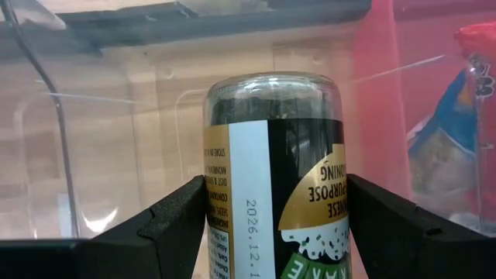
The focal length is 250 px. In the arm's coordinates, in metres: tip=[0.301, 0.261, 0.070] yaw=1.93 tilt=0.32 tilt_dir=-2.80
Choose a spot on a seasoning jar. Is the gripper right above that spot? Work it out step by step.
Seasoning jar: at (275, 170)
Going straight down, the gripper lands at: (273, 185)
Offset right in the picture ≈ -0.002 m
Offset up in the picture ≈ 0.010 m
Picture right, in the arm's axes = (cos(yaw), sin(yaw)) = (cos(1.93), sin(1.93)) = (-0.352, 0.936)
Picture up, in the arm's axes = (-sin(yaw), cos(yaw)) = (-0.936, -0.352)
Move = offset right · picture right + offset up · picture up = -0.002 · (-0.352, 0.936) + 0.010 · (-0.936, -0.352) = (-0.009, -0.005) m
Goal = tip + move = (0.301, 0.261) + (-0.009, -0.005) = (0.292, 0.256) m
Length of the move = √((-0.009)² + (-0.005)²) = 0.010 m
Lined up (within 0.02 m)? 0.010 < 0.02, so yes
